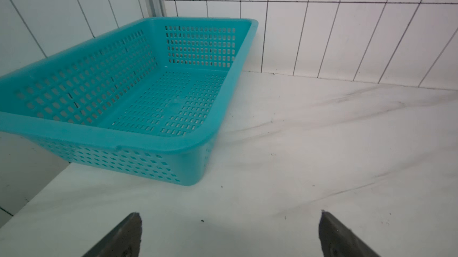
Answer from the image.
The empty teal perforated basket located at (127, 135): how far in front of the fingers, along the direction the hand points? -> 4.4 cm.
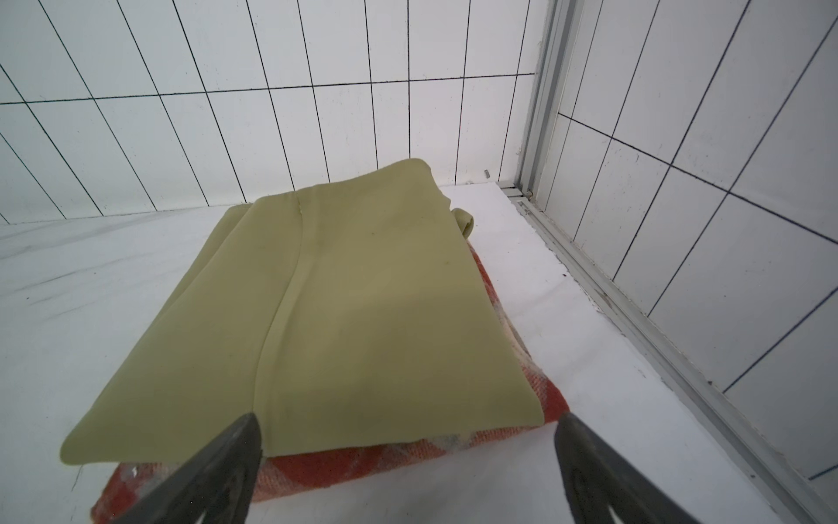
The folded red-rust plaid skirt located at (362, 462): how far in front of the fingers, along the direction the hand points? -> 3.2 cm.
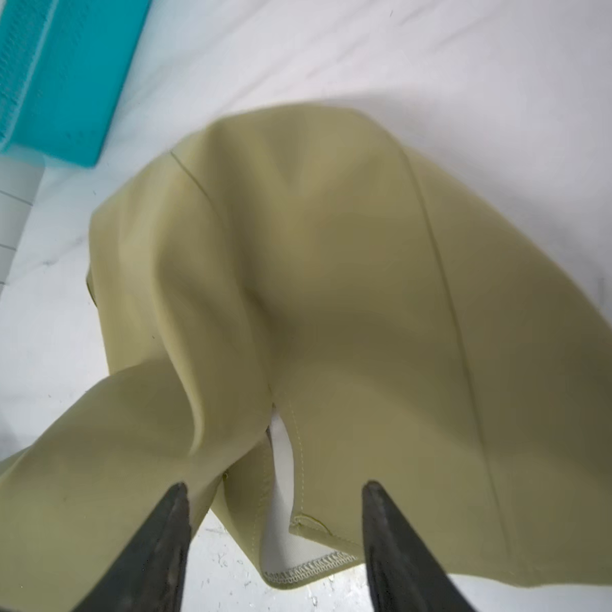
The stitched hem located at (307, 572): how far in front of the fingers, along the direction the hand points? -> 5.6 cm.
